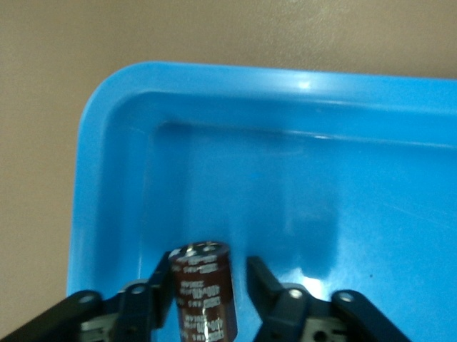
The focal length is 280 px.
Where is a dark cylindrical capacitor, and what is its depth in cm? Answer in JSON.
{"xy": [201, 263], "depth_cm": 12.7}
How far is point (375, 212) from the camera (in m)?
0.142
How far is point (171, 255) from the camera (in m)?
0.143
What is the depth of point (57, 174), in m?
0.166
